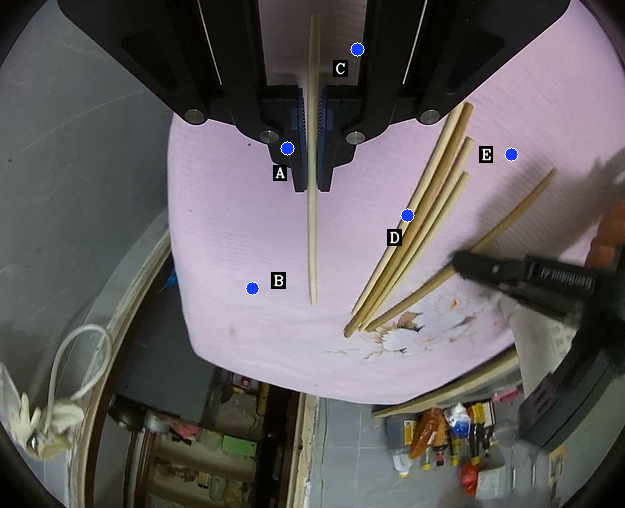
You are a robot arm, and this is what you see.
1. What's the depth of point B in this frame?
~19.9 centimetres
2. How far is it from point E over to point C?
~11.0 centimetres
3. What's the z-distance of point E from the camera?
~10.3 centimetres
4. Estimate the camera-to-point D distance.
~14.2 centimetres
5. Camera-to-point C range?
~8.2 centimetres
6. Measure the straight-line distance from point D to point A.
~8.9 centimetres
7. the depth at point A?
~8.9 centimetres
